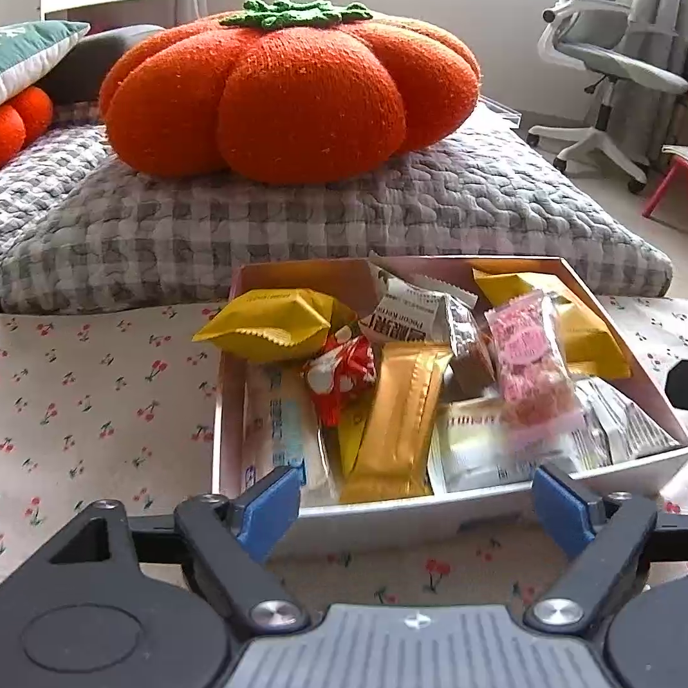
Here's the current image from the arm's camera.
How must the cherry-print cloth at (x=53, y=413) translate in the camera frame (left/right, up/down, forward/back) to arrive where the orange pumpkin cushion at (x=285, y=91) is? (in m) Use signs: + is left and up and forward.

(-0.157, 0.222, 0.028)

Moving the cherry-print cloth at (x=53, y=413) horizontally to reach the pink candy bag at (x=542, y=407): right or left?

right

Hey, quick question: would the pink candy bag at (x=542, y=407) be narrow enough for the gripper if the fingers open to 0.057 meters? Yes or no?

Yes

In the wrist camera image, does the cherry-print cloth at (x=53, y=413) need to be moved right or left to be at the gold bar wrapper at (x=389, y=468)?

right

